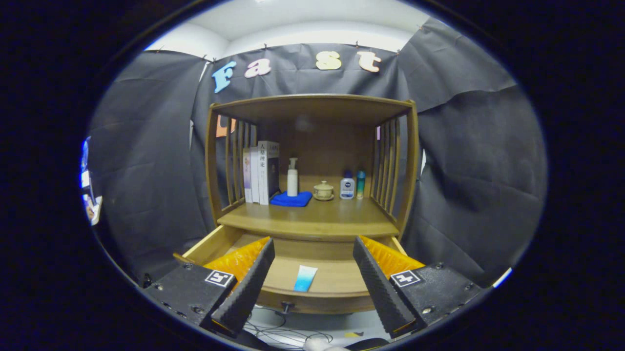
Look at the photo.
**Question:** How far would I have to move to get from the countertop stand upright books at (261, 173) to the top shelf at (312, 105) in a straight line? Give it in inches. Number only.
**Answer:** 13.1

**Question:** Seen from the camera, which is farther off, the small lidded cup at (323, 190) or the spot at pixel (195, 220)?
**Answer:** spot at pixel (195, 220)

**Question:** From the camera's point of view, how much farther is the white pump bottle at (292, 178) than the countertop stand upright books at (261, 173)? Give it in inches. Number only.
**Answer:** 4.2

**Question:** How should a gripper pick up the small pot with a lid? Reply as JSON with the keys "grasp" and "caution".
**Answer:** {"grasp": "Close gently around the sides of the body and keep it upright", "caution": "Don't lift it by the lid, which may come off"}

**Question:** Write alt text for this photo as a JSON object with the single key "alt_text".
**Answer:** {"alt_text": "Wide fisheye view of a wooden cabinet with books and bottles on its shelf and an open drawer below, with two gripper jaws in the foreground and colourful letters spelling 'Fast' on a dark curtain behind."}

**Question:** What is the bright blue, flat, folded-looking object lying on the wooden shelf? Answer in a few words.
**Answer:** A folded blue cloth

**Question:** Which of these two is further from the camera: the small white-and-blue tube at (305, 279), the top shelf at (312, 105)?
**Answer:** top shelf

